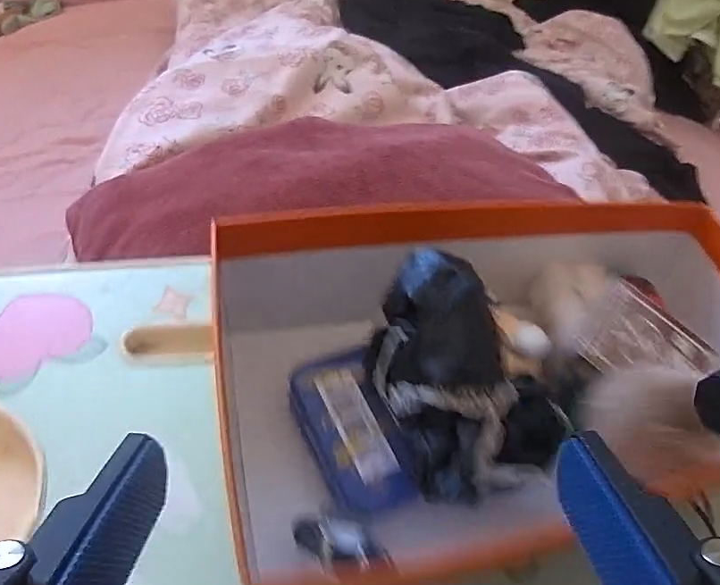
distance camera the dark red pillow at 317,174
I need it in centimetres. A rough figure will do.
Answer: Approximately 32 centimetres.
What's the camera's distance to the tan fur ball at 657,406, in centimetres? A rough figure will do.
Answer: About 16 centimetres.
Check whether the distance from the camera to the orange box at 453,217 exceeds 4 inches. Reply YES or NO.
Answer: YES
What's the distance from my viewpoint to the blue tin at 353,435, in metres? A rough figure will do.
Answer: Its depth is about 0.19 metres.
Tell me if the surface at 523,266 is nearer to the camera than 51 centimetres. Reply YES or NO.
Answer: YES
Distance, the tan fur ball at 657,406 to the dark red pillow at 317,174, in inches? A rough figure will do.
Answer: About 9 inches, straight-line.
